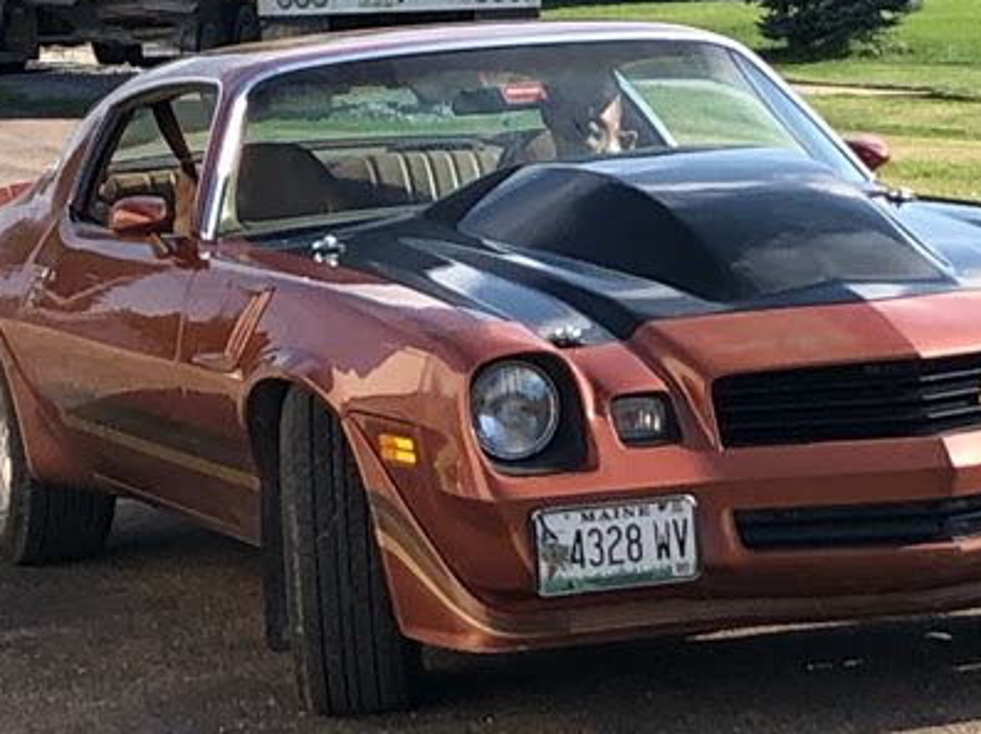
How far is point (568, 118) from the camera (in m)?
6.797
